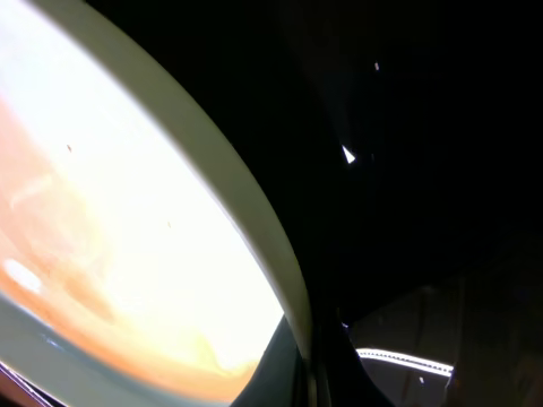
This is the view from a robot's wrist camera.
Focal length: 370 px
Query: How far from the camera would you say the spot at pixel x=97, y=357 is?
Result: around 17.1cm
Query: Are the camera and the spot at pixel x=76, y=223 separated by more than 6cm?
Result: yes
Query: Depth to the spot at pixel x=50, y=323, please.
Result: around 17.4cm
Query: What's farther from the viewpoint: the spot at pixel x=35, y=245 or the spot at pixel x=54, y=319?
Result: the spot at pixel x=54, y=319
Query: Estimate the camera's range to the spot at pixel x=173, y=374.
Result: around 15.5cm
